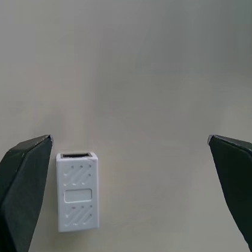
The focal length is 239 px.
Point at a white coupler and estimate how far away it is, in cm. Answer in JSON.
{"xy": [77, 192], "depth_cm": 11.8}
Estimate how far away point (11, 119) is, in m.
0.12
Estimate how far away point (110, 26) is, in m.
0.12
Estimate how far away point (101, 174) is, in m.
0.13
